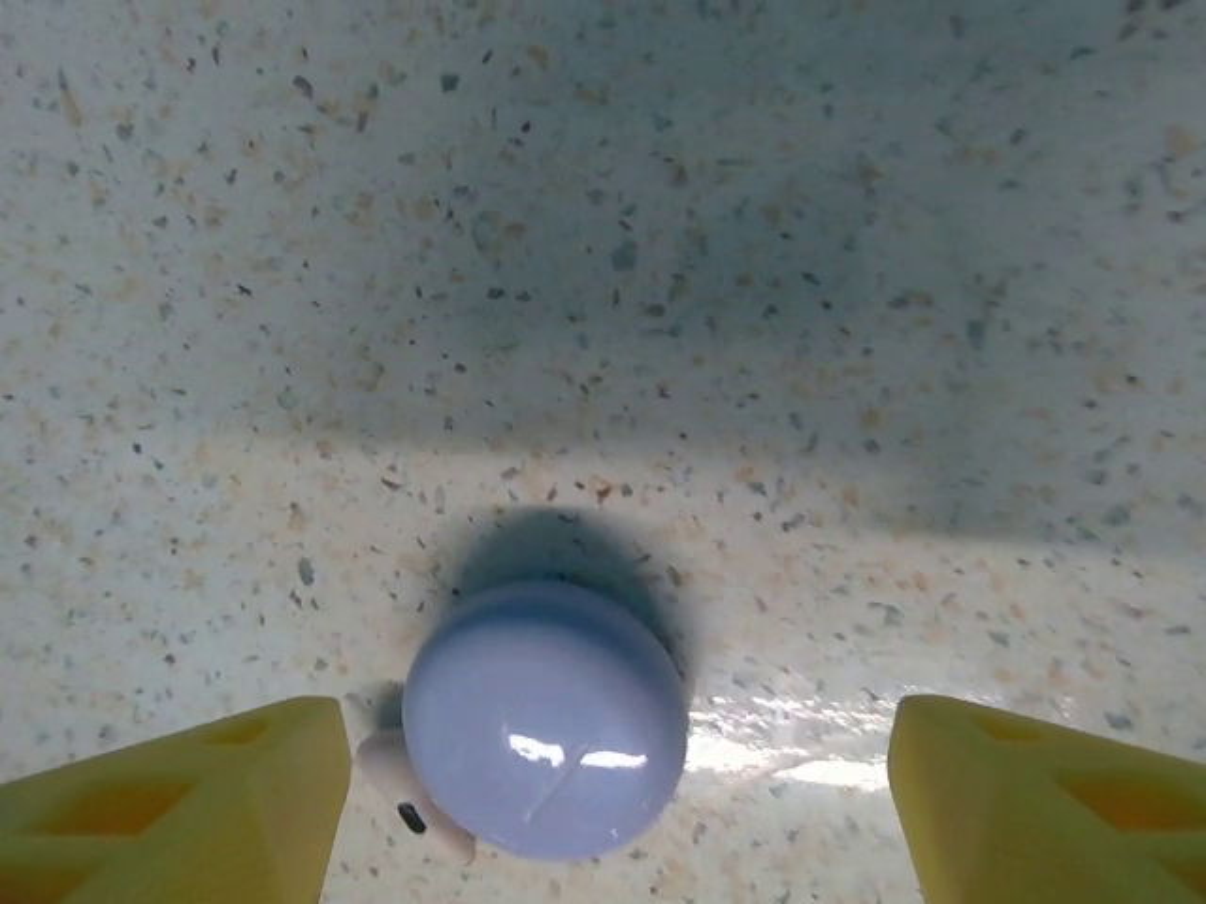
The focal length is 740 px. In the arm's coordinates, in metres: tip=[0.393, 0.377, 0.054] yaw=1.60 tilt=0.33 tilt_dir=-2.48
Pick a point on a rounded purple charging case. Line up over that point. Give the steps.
Rounded purple charging case: pixel (541, 701)
Going straight down, the gripper lands at: (648, 644)
Error right in the image ≈ -0.016 m
Error up in the image ≈ -0.009 m
Image right, in the arm's axes = (cos(yaw), sin(yaw)) = (cos(1.60), sin(1.60)) = (-0.029, 1.000)
Image up, in the arm's axes = (-sin(yaw), cos(yaw)) = (-1.000, -0.029)
Move = error right × image right + error up × image up = -0.016 × (-0.029, 1.000) + (-0.009) × (-1.000, -0.029) = (0.009, -0.016) m
New position = tip + move = (0.393, 0.377) + (0.009, -0.016) = (0.402, 0.361) m
Distance to move = √(0.009² + (-0.016)²) = 0.018 m
Lined up to begin with (within 0.02 m)? 0.018 < 0.02, so yes
